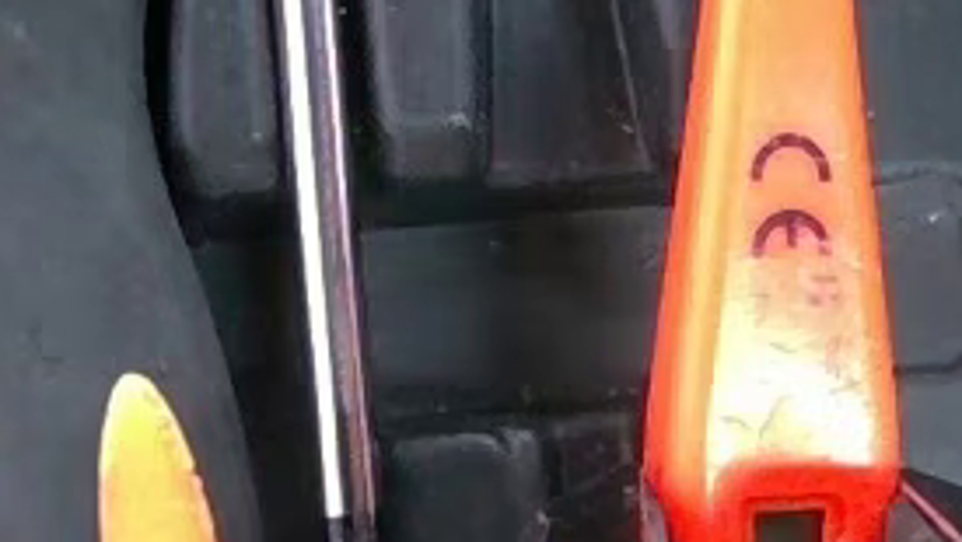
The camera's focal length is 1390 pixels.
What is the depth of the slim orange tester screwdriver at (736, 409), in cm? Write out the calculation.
Physical span ≈ 1.7 cm
Edge pixels: (648, 409), (897, 409)
Span in pixels = 897 − 648 = 249 px
Distance = focal length × physical span / span in pixels = 1390 × 1.7 / 249 = 9.5 cm
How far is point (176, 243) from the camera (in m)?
0.106
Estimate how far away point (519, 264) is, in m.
0.121
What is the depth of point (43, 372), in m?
0.101
